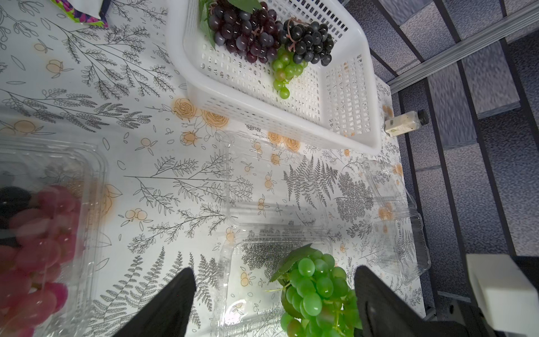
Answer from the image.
To aim the TCP right at the white basket @ (332, 98), is that up or down in the image?
up
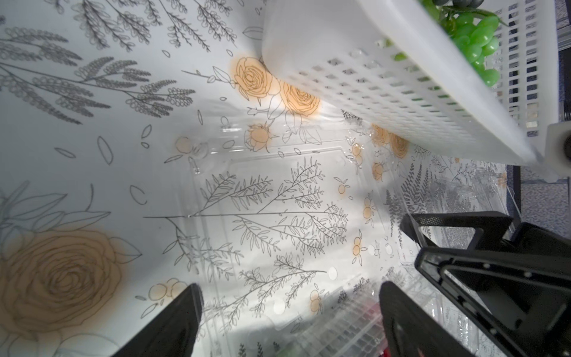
To aim the TCP right at the basket @ (425, 95), is that up or down in the image?
up
